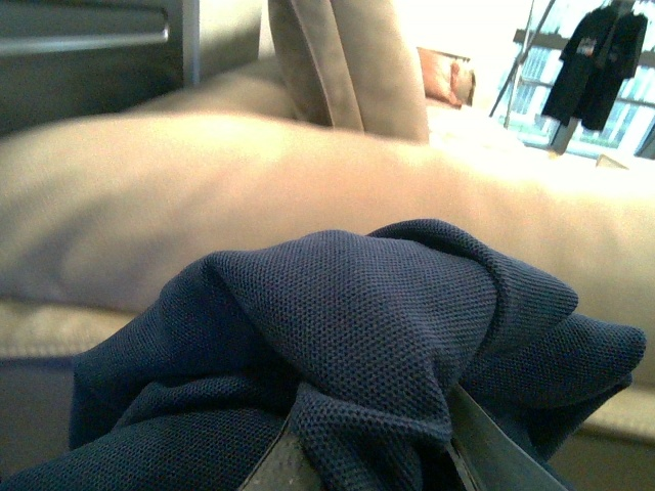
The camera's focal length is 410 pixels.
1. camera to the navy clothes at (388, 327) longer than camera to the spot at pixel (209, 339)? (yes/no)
no
